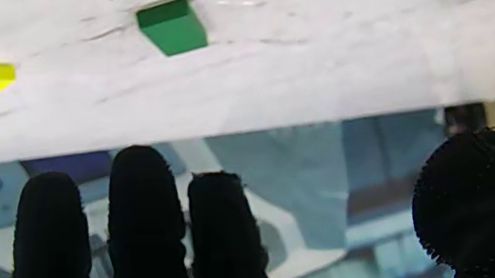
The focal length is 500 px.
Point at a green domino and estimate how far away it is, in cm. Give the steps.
Location: (169, 23)
Edge pixels: (147, 36), (199, 20)
Size in pixels = √((199 − 147)² + (36 − 20)²) = 54 px
Actual size ≈ 2.1 cm
Distance from the camera = focal length × actual size / size in pixels = 500 × 2.1 / 54 = 19.4 cm
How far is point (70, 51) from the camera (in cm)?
21.2
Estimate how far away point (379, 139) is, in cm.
94.0
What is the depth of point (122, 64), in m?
0.243
